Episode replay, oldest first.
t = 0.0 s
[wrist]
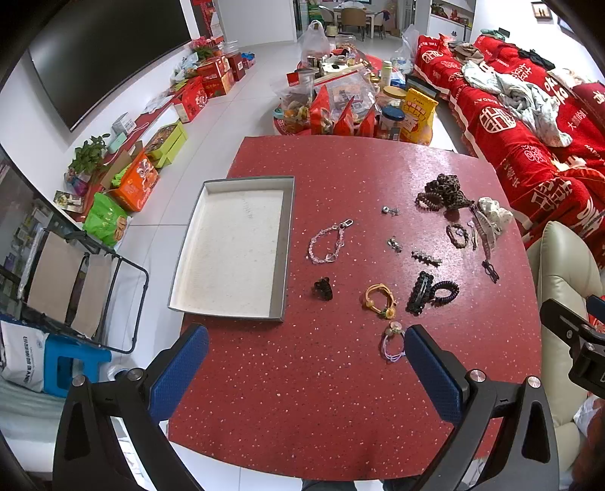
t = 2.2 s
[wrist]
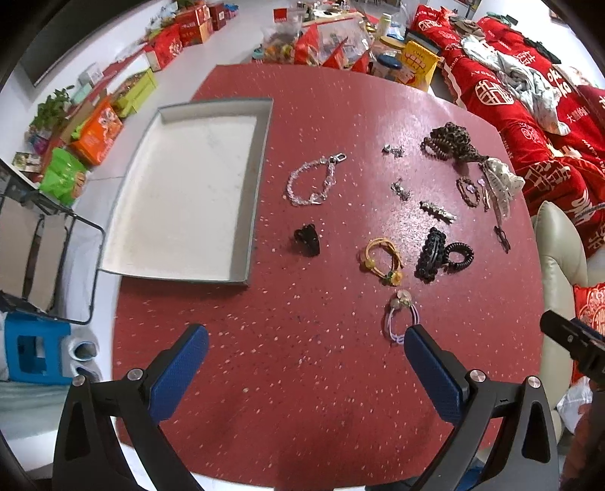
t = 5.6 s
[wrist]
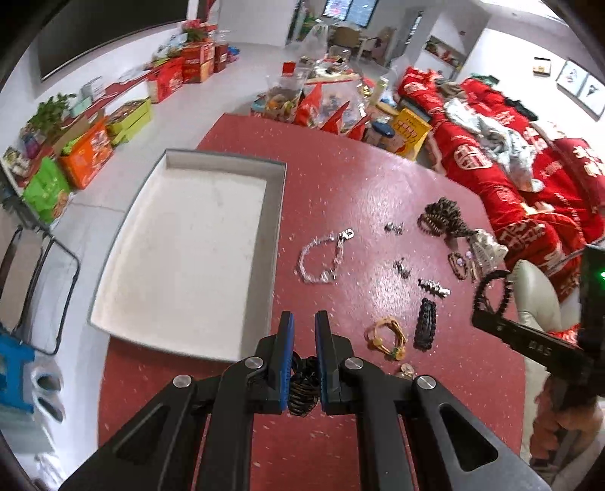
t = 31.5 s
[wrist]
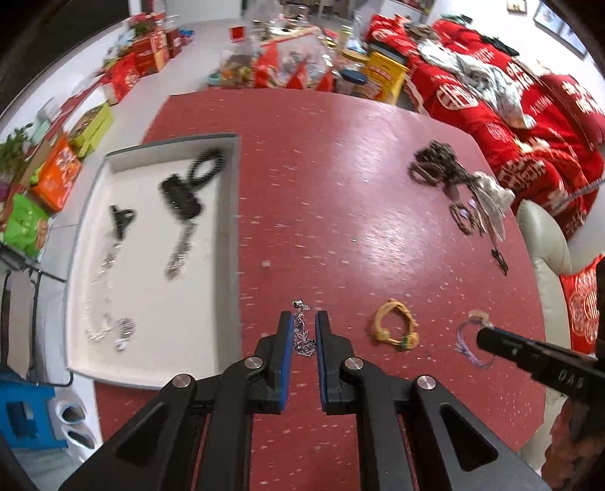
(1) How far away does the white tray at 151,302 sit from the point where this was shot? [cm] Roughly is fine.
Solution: 20
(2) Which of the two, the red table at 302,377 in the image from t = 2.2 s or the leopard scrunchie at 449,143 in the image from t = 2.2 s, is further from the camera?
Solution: leopard scrunchie
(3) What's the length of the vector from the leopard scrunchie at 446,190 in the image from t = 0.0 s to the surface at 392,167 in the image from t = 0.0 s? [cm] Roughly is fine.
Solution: 15
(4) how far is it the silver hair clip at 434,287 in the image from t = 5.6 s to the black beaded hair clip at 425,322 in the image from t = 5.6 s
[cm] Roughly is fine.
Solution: 7
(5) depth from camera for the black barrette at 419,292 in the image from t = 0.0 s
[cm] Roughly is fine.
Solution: 36
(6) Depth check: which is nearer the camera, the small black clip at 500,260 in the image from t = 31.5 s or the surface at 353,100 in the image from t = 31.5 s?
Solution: small black clip at 500,260 in the image from t = 31.5 s
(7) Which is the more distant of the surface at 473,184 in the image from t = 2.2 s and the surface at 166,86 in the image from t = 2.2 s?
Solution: surface at 166,86 in the image from t = 2.2 s
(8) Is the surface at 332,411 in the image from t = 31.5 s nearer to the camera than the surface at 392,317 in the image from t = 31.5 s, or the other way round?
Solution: surface at 332,411 in the image from t = 31.5 s
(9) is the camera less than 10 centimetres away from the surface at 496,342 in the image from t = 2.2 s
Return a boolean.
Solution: false
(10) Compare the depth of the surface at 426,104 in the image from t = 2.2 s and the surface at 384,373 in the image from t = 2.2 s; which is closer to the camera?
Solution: surface at 384,373 in the image from t = 2.2 s
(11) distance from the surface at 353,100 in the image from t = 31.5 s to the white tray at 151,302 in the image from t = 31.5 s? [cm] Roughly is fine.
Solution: 49
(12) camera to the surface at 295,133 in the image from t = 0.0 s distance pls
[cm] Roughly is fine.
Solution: 89
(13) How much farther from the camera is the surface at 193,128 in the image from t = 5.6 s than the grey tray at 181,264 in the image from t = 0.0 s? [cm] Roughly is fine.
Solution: 85
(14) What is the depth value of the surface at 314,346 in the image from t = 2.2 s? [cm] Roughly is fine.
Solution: 25
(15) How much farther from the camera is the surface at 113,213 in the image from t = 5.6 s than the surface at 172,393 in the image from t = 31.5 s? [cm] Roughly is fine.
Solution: 78
